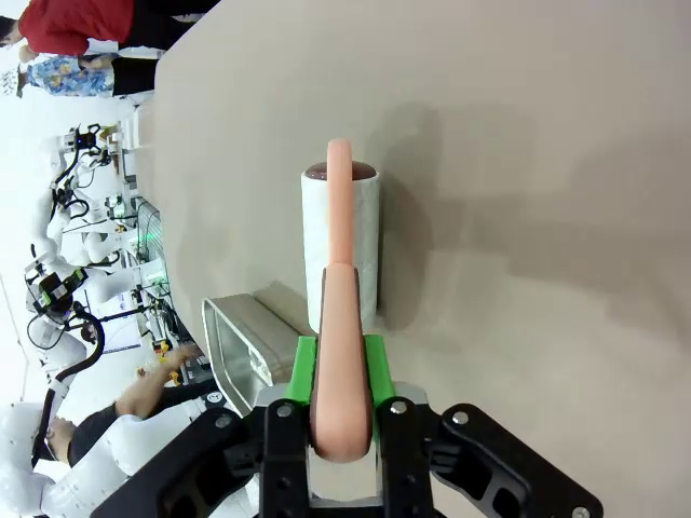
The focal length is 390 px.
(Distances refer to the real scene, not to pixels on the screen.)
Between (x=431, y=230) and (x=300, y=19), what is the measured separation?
212 mm

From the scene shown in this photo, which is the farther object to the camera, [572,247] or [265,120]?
[265,120]

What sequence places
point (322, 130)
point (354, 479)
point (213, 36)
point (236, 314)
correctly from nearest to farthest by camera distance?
1. point (322, 130)
2. point (354, 479)
3. point (236, 314)
4. point (213, 36)

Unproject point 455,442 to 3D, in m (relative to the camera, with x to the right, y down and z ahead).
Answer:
(0.030, 0.049, 0.098)

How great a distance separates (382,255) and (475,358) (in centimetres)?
9.0

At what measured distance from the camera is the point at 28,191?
11.369ft

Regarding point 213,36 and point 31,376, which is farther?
point 31,376

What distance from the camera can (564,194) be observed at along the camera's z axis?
0.153 meters

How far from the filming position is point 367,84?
0.779ft

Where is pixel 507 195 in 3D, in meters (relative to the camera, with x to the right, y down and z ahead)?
(0.078, -0.034, 0.177)

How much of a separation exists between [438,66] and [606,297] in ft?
0.476

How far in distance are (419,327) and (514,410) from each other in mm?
79

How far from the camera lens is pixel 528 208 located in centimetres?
16.9

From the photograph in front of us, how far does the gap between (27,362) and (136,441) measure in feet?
17.233

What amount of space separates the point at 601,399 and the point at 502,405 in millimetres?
60

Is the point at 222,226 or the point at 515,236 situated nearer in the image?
the point at 515,236

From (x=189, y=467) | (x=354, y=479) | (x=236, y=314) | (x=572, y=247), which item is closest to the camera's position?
(x=189, y=467)

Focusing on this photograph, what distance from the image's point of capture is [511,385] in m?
0.192

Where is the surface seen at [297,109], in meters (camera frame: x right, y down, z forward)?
(-0.041, -0.131, 0.307)

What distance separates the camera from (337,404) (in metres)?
0.111

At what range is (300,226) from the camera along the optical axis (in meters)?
0.335

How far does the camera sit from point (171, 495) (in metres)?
0.077

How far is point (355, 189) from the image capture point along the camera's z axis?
0.704 ft
